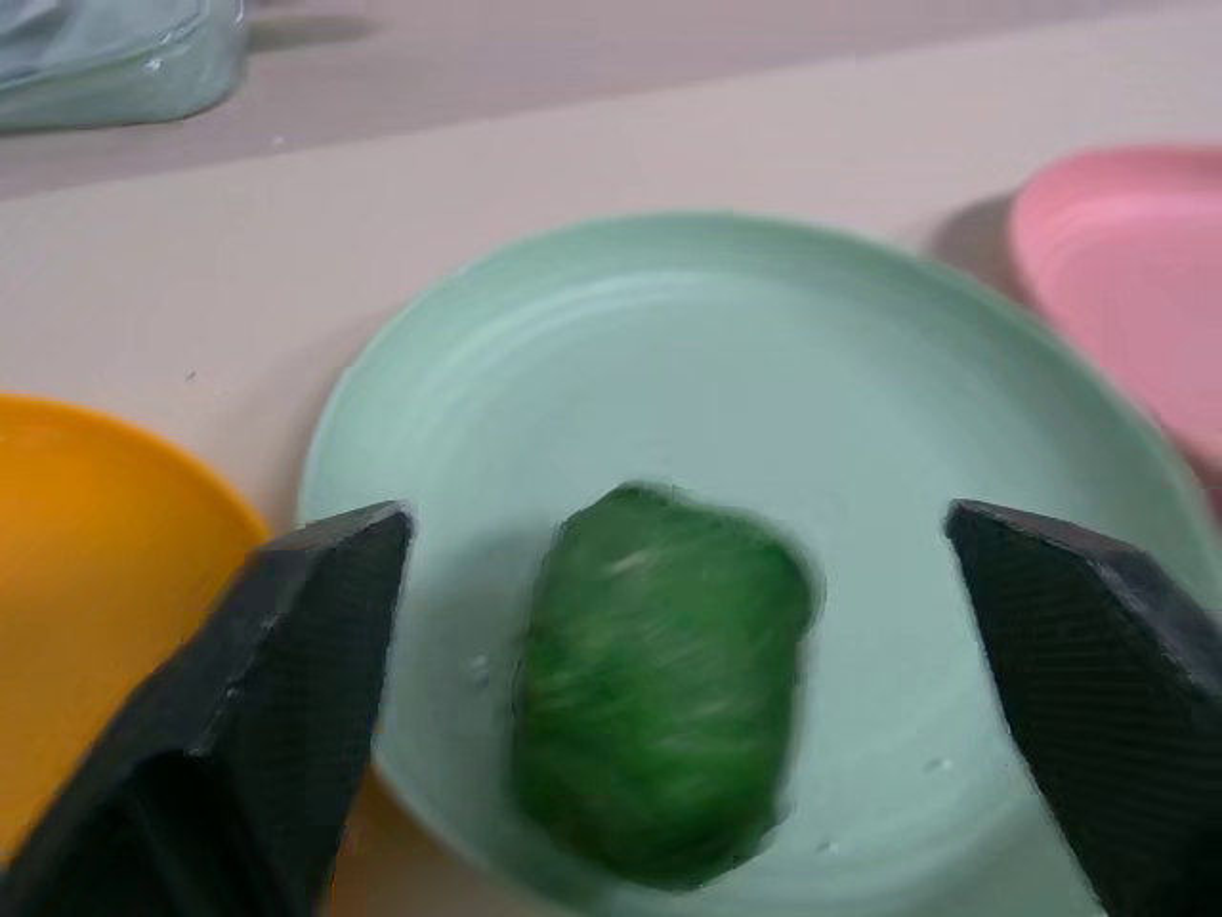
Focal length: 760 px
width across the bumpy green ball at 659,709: 4.1 centimetres.
